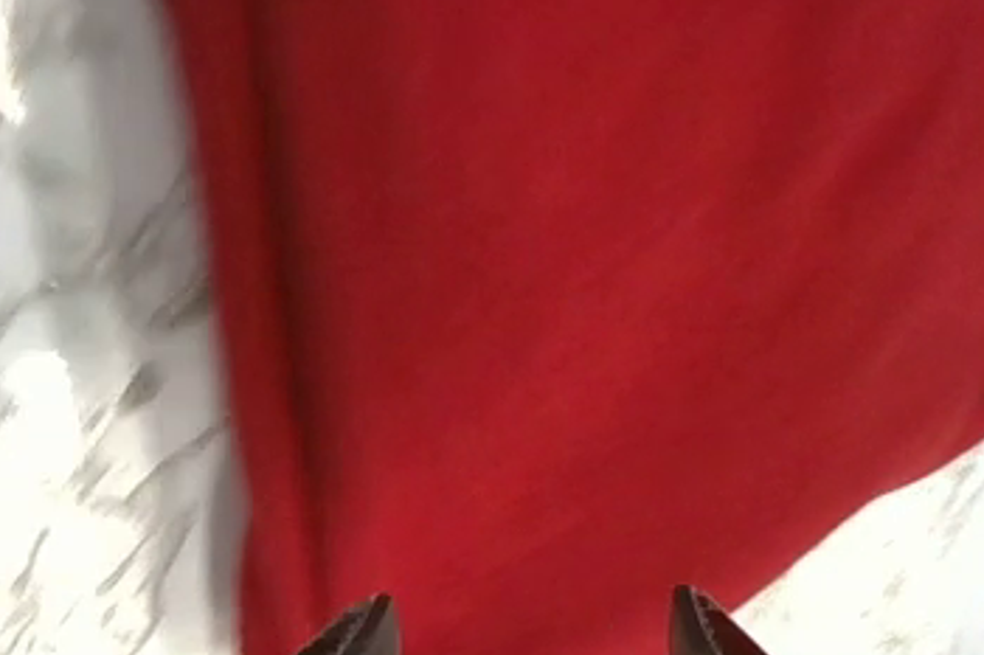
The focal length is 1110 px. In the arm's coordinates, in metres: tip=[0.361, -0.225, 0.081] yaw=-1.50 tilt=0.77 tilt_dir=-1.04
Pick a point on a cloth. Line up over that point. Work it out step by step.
Cloth: at (645, 136)
Spot straight below the gripper: (328, 466)
Error right in the picture ~ 0.064 m
Error up in the picture ~ 0.044 m
Picture right, in the arm's axes = (cos(yaw), sin(yaw)) = (cos(-1.50), sin(-1.50)) = (0.071, -0.997)
Picture up, in the arm's axes = (-sin(yaw), cos(yaw)) = (0.997, 0.071)
Move = error right * picture right + error up * picture up = 0.064 * (0.071, -0.997) + 0.044 * (0.997, 0.071) = (0.048, -0.061) m
New position = tip + move = (0.361, -0.225) + (0.048, -0.061) = (0.409, -0.286) m
Distance to move = sqrt(0.048**2 + (-0.061)**2) = 0.078 m
Lined up already (within 0.02 m)? 0.078 >= 0.02, so no
